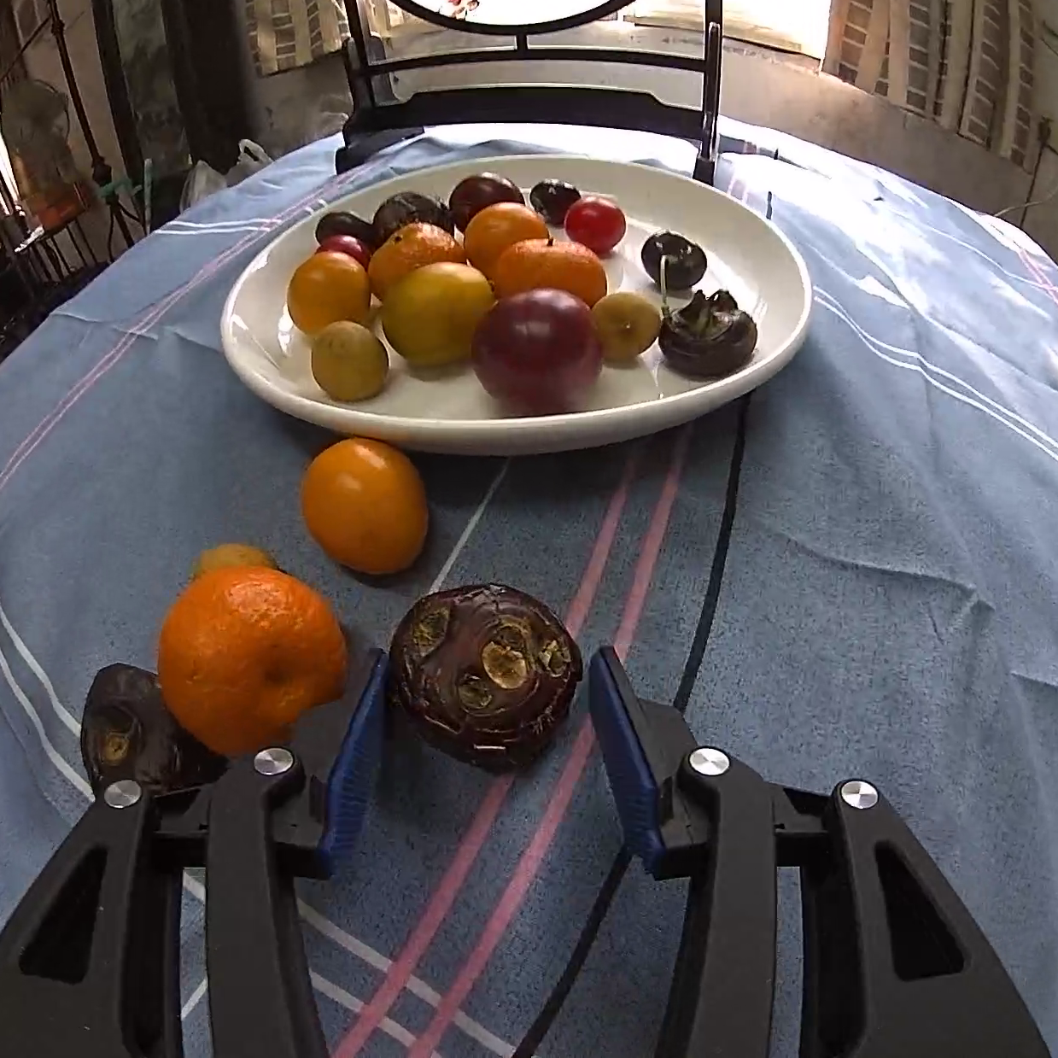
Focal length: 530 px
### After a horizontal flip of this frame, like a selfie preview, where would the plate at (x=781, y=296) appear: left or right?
left

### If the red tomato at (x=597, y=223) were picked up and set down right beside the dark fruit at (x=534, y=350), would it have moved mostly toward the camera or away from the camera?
toward the camera

